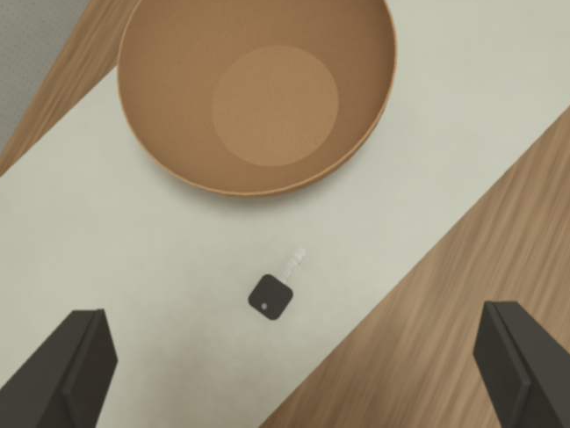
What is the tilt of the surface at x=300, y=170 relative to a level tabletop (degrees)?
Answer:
52
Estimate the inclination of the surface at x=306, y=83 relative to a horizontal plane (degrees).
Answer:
0
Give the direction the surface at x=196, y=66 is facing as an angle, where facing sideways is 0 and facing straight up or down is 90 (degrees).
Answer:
36
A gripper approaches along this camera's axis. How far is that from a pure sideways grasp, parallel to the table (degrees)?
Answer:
77
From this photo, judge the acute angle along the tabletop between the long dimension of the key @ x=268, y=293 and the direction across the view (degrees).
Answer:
55
